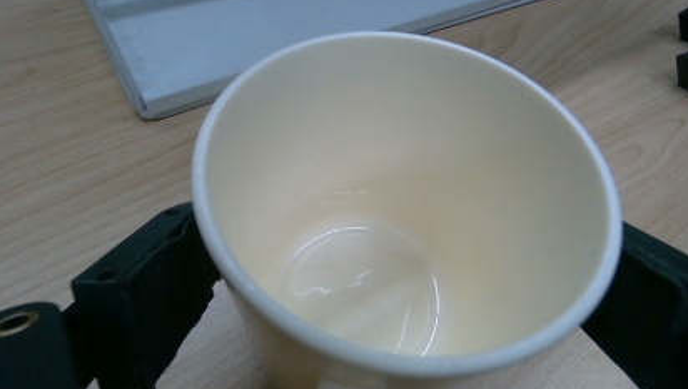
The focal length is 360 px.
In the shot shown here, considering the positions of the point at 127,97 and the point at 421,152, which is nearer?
the point at 421,152

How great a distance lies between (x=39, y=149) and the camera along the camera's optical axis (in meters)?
0.176

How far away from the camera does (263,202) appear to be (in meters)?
0.099

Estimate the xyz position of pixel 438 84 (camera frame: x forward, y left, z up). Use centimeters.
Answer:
(9.7, -2.5, 2.9)

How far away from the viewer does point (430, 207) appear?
0.397 feet

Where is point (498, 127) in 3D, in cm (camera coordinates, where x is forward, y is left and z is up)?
(9.4, -4.0, 1.7)

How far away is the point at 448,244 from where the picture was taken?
0.119 metres

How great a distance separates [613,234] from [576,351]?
0.335ft

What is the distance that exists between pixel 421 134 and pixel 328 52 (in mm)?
36

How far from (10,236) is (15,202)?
1.7cm

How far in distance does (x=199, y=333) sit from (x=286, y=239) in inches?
2.08

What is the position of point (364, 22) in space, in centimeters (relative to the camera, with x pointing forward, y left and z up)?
(23.9, -1.4, 11.4)

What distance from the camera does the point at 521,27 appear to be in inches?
11.12

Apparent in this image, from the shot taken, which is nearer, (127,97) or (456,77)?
(456,77)

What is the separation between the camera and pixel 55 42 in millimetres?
225

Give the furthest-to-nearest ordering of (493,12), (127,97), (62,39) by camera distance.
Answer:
(493,12) > (62,39) > (127,97)

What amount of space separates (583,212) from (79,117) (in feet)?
0.746

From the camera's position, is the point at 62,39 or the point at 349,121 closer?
the point at 349,121

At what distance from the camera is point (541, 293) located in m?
0.076

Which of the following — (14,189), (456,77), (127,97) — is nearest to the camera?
(456,77)

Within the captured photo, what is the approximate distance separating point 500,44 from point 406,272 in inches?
8.48

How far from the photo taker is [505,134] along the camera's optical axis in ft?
0.306

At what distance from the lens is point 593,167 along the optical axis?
7.5cm
